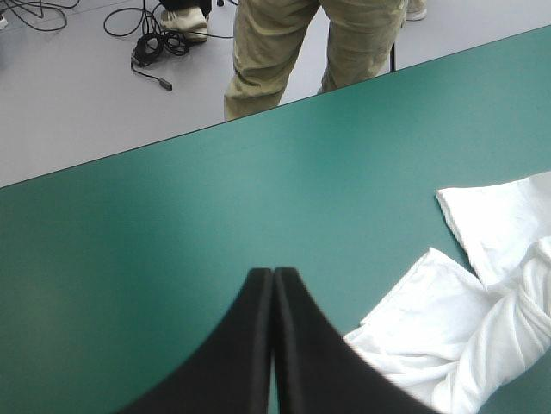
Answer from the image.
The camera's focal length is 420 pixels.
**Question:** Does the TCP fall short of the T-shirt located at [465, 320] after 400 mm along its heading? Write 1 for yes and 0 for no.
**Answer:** 0

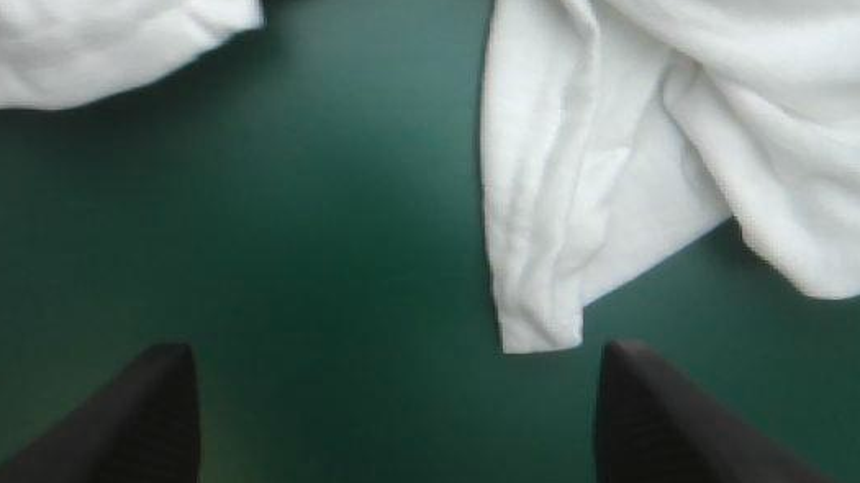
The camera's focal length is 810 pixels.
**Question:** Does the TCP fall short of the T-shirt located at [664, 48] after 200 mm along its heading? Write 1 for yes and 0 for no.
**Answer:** 0

